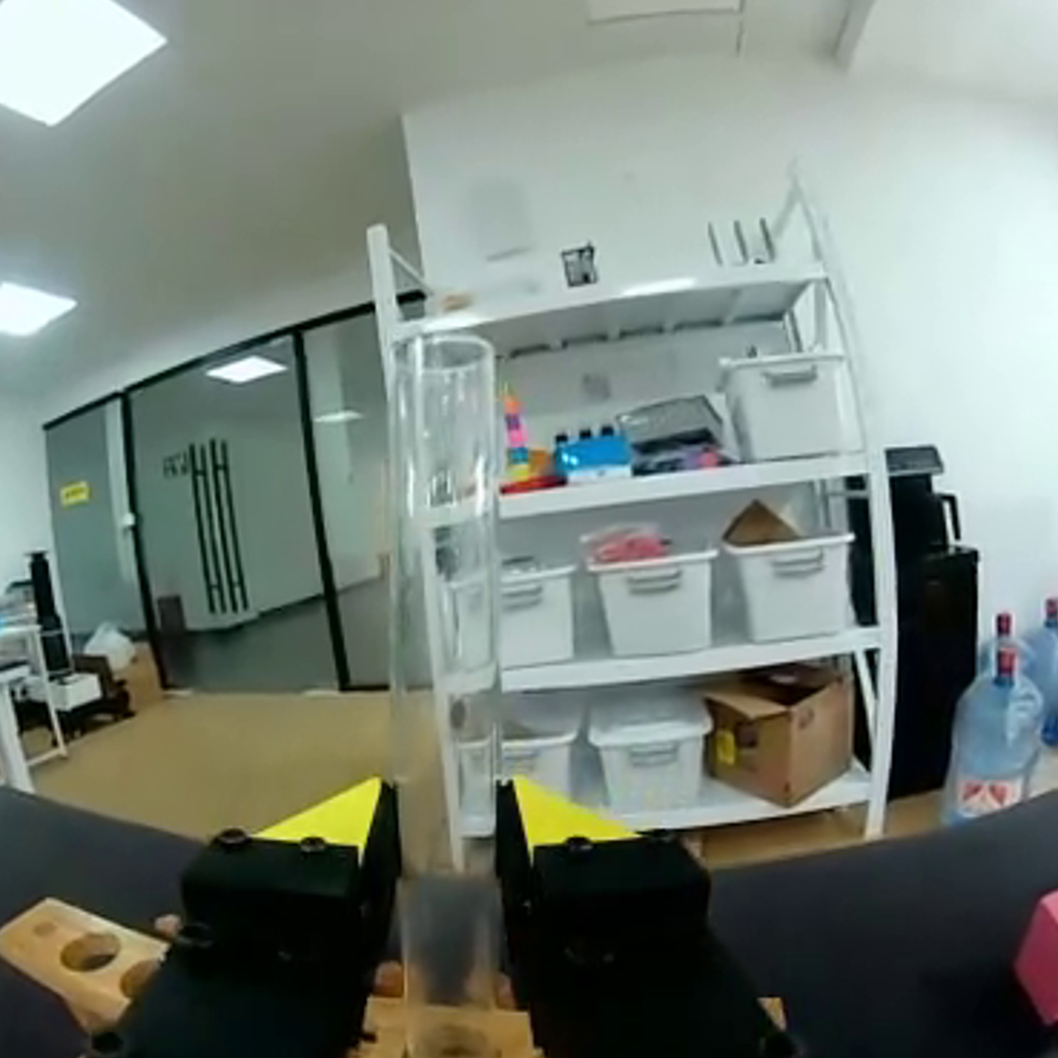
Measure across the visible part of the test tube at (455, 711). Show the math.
Physical span ≈ 1.7 cm
Endpoints: (394, 711), (497, 711)
Span in the image = 497 - 394 = 103 px
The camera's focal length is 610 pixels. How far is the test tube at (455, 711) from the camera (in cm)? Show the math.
Distance from the camera = focal length * physical span / span in the image = 610 * 1.7 / 103 = 10.1 cm
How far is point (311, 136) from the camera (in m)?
2.017
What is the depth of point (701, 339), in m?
1.699
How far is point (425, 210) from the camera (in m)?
1.866
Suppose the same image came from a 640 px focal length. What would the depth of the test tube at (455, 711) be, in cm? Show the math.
Distance from the camera = focal length * physical span / span in the image = 640 * 1.7 / 103 = 10.6 cm
